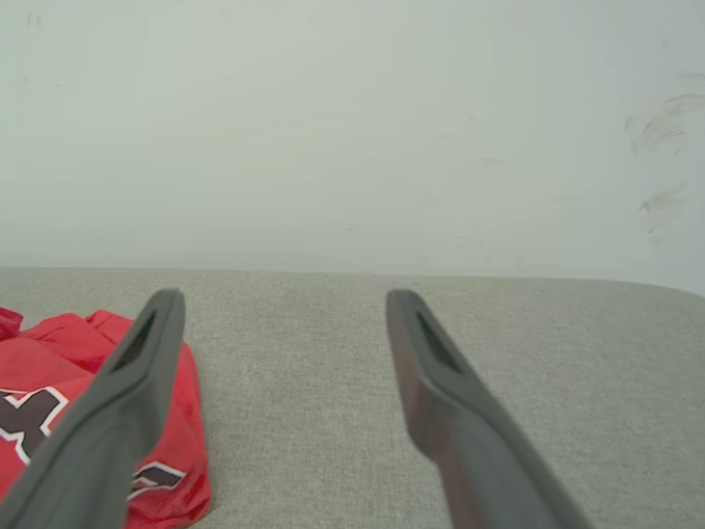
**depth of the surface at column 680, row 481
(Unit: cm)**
29.5 cm

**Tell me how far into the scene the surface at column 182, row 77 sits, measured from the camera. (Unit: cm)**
59.0 cm

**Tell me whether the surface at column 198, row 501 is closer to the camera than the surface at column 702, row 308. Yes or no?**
yes

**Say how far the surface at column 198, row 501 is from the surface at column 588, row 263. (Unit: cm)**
60.4 cm

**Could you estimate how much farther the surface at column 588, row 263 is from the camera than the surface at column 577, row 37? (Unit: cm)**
11.5 cm

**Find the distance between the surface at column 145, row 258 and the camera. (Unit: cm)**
69.4 cm

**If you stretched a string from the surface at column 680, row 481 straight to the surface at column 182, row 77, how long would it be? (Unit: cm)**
59.2 cm

